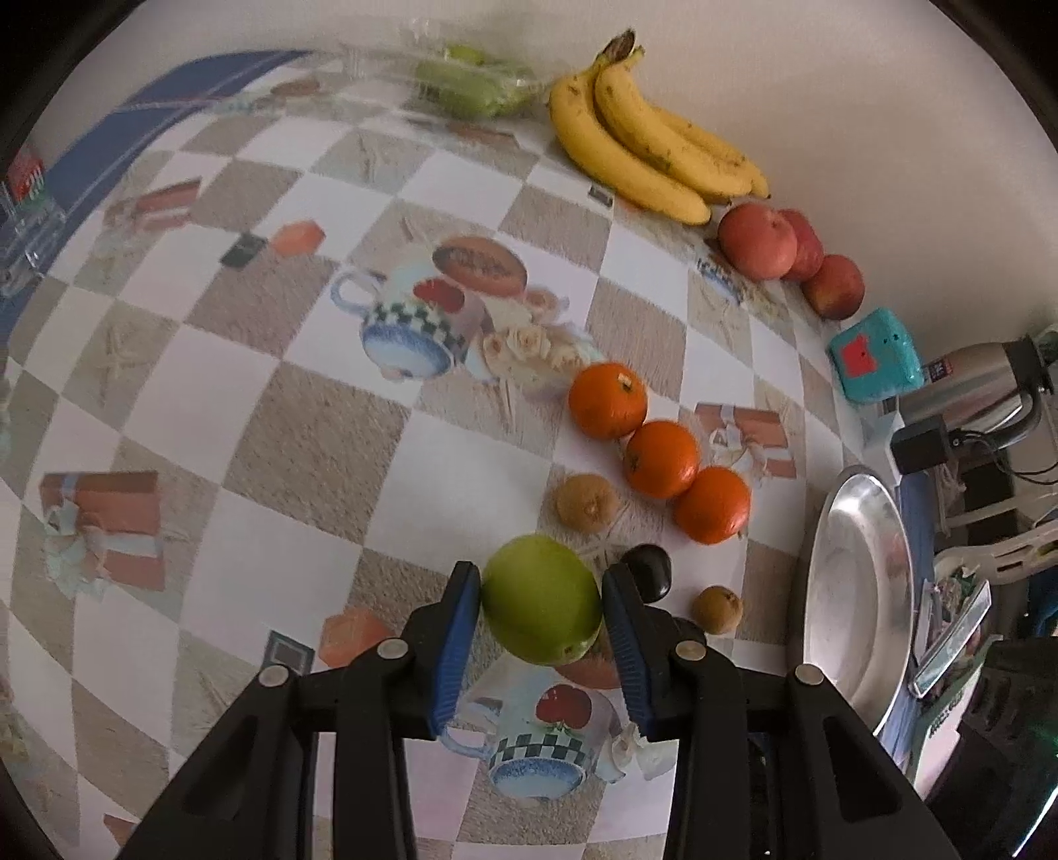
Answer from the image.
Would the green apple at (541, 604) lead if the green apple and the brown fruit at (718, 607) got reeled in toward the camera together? Yes.
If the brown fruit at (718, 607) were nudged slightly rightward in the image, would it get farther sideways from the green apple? Yes.
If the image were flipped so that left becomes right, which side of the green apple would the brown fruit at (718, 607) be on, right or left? Left.
